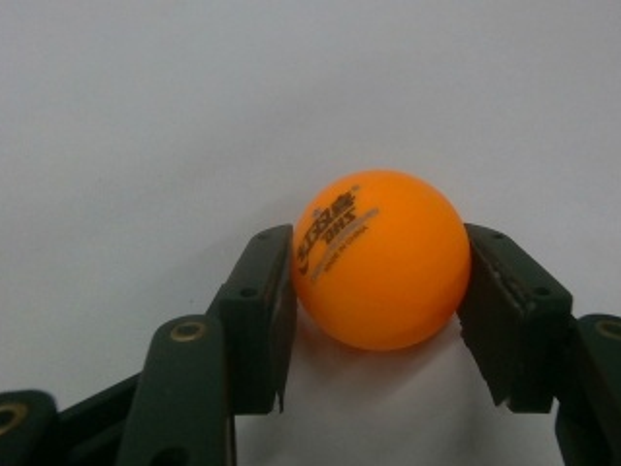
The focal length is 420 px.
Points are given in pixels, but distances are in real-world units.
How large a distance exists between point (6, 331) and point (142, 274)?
3.4cm

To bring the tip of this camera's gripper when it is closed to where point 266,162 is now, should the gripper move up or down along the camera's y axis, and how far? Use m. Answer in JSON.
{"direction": "up", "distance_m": 0.030}

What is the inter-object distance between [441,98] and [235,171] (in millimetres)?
77

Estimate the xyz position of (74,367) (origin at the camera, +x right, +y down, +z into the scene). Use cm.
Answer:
(-5.7, 3.3, 10.5)

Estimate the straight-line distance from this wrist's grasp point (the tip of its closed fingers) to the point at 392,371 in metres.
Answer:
0.029

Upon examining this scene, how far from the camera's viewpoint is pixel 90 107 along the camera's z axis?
0.144 meters

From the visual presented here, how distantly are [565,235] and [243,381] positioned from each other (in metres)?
0.104

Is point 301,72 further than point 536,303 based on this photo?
Yes

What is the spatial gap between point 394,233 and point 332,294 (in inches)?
0.58

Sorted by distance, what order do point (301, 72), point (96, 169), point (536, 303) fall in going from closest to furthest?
point (536, 303)
point (96, 169)
point (301, 72)

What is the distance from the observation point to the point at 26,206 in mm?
126

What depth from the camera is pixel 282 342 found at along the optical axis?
81mm

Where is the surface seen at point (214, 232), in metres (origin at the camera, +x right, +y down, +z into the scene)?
(-0.027, 0.000, 0.122)

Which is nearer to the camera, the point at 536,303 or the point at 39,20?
the point at 536,303

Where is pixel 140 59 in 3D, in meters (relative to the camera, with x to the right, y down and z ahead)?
(-0.061, -0.063, 0.155)

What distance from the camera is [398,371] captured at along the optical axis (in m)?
0.104

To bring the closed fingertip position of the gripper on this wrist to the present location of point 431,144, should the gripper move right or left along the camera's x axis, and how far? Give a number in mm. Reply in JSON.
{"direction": "right", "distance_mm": 24}

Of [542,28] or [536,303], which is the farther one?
[542,28]

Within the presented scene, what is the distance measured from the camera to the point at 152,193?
0.421 ft

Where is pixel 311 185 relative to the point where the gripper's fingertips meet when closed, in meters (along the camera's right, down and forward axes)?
(-0.016, -0.022, 0.017)

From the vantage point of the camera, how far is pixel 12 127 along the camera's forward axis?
0.458ft

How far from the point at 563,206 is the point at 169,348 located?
0.121m

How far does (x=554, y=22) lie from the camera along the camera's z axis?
0.169 m

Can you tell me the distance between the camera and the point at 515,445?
3.75 inches

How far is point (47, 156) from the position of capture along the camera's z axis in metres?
0.134

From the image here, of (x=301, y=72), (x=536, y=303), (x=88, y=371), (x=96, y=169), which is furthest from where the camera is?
(x=301, y=72)
